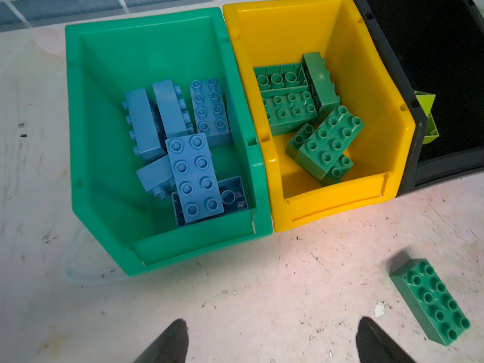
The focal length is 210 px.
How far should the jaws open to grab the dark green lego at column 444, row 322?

0.036 meters

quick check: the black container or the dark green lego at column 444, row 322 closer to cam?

the dark green lego

